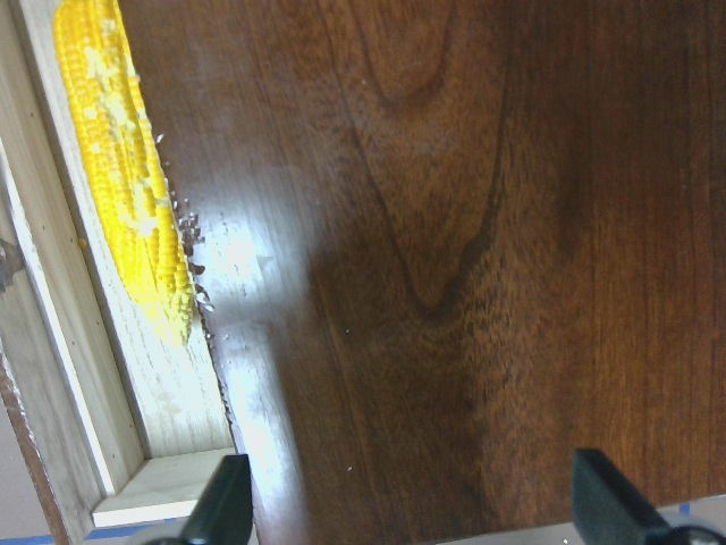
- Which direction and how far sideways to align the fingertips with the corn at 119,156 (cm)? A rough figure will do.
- The lateral move that lines the hand up with the corn at 119,156 is 13 centimeters left.
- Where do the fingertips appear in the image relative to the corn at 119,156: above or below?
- The fingertips appear below the corn at 119,156 in the image.
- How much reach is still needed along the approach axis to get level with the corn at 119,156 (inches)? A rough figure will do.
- The corn at 119,156 lies ahead of the gripper tips, along the gripper axis, by 4 inches.
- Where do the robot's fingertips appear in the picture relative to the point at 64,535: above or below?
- The robot's fingertips appear above the point at 64,535 in the picture.
